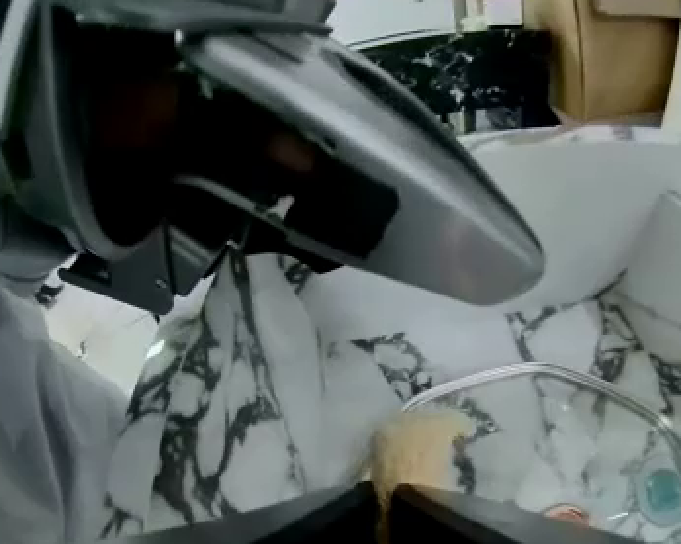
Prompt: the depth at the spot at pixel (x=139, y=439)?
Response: ~9.3 centimetres

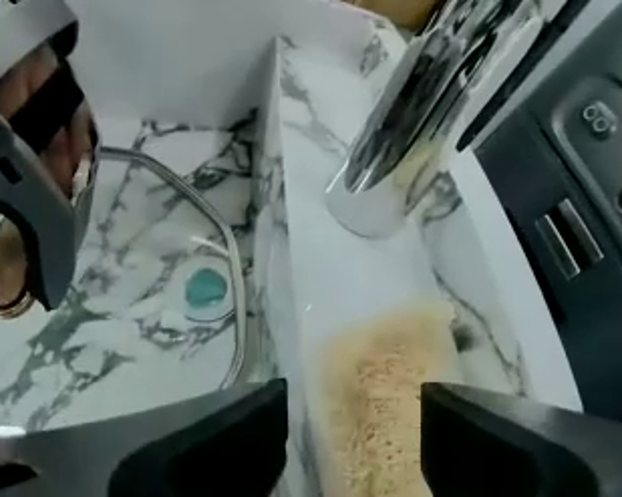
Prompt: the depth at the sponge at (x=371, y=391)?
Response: ~12.0 centimetres

